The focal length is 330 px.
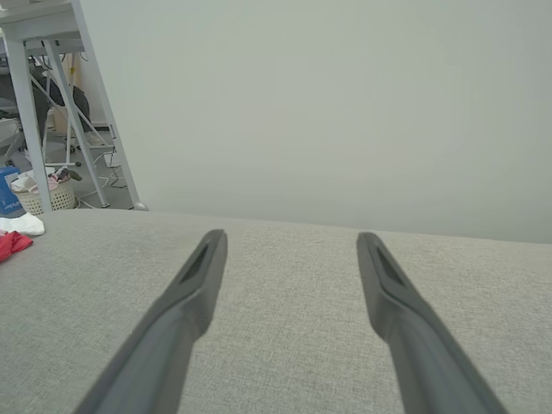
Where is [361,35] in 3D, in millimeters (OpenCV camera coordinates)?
(136, -274, 517)

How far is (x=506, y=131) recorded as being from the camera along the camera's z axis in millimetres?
504

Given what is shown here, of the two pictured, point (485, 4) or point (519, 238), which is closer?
point (485, 4)

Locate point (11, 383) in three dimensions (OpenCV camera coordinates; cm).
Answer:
(-21.6, 14.4, 25.9)

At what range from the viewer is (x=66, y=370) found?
263 millimetres

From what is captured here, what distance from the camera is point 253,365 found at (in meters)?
0.251

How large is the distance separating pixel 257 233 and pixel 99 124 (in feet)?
8.906

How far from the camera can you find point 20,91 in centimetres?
105.6

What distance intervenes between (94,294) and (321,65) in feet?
1.587

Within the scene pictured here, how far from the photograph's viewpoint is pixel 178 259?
0.396 meters

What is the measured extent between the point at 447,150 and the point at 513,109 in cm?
10.8

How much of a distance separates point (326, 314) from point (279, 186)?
43.7 cm

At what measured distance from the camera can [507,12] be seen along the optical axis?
0.436 m

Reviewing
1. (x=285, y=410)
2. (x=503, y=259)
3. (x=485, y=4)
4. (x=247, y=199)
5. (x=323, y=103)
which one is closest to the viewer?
(x=285, y=410)

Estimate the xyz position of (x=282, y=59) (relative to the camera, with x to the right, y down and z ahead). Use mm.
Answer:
(11, -263, 580)

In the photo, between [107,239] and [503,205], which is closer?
[107,239]

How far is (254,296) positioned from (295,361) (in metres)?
0.086

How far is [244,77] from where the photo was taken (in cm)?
62.3

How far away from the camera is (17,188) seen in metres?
1.404

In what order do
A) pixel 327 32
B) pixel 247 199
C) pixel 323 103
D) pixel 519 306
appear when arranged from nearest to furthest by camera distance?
1. pixel 519 306
2. pixel 327 32
3. pixel 323 103
4. pixel 247 199

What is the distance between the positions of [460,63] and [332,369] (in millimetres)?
481

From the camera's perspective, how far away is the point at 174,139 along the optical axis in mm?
757

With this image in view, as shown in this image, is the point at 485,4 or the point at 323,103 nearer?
the point at 485,4
